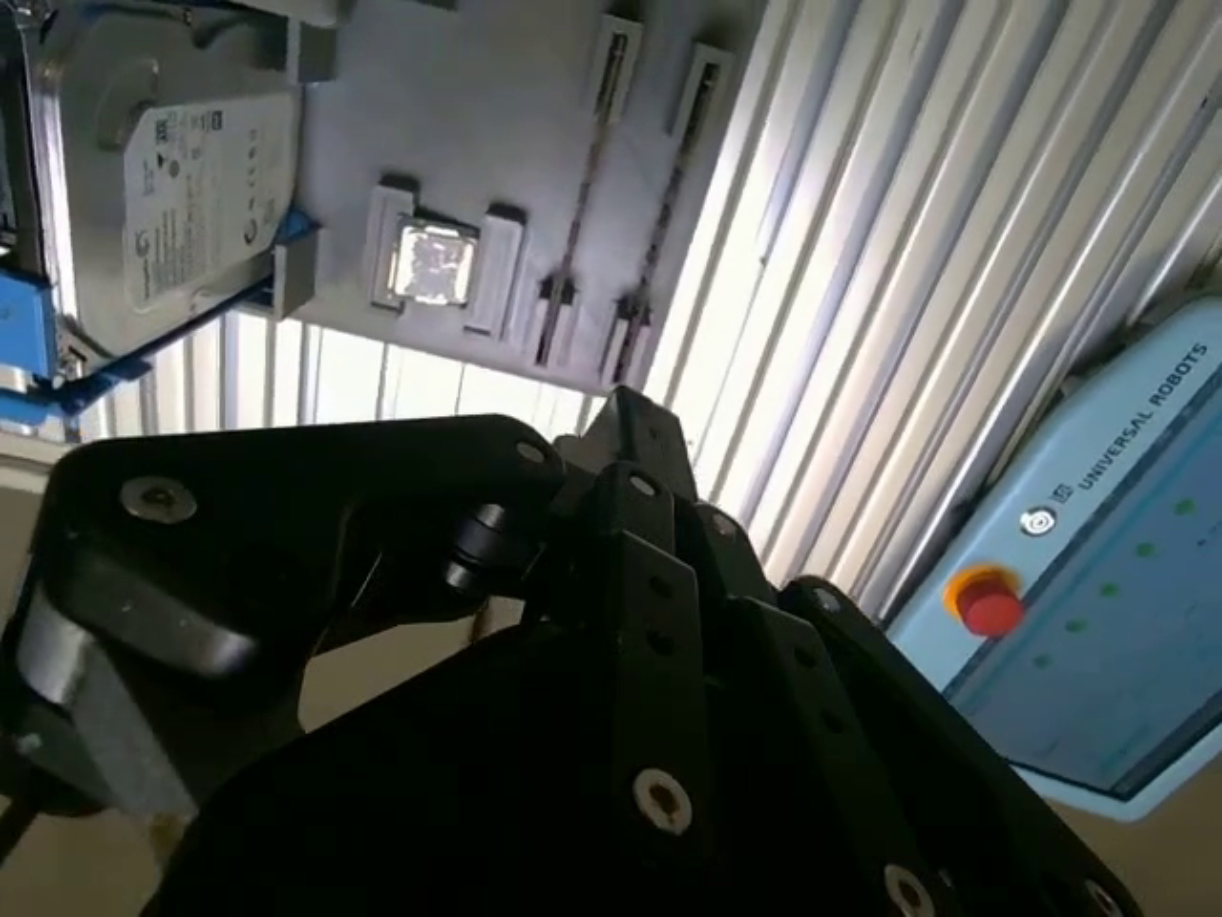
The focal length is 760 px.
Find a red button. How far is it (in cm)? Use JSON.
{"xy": [990, 610], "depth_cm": 37.9}
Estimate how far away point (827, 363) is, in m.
0.37
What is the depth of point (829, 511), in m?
0.41
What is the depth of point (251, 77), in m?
0.26
